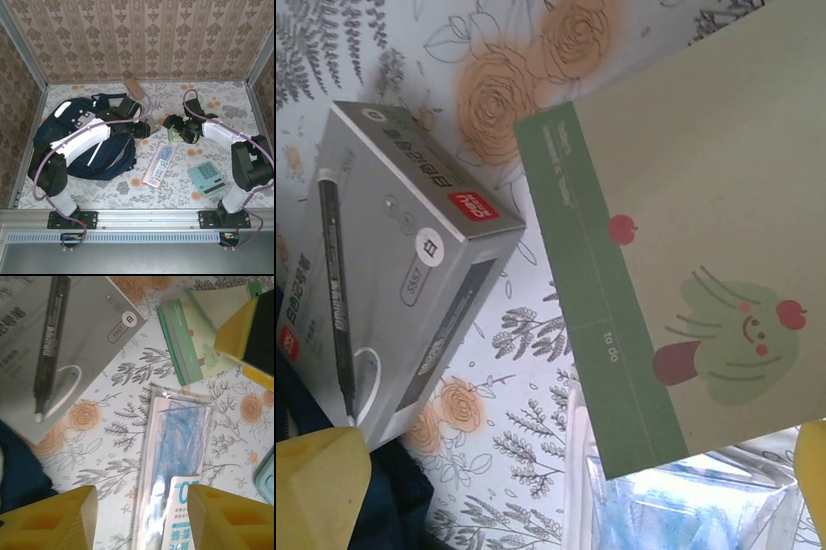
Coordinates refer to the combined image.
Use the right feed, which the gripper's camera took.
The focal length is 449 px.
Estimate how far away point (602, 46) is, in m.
0.14
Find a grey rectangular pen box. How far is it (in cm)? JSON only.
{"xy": [402, 275], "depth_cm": 17.1}
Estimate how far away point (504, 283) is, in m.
0.19
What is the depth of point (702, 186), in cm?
11.1
